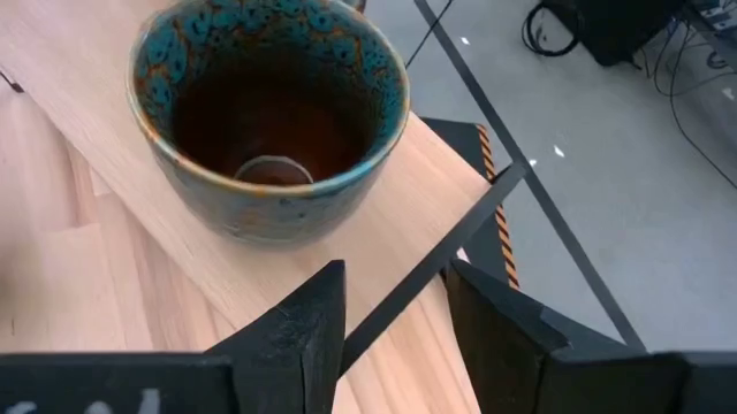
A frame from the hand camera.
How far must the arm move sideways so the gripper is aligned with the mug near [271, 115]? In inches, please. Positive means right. -2.4
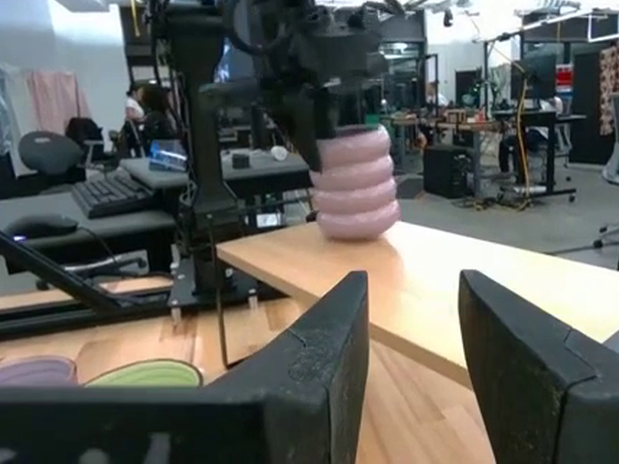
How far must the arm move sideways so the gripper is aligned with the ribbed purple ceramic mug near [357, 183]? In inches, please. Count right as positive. -1.1
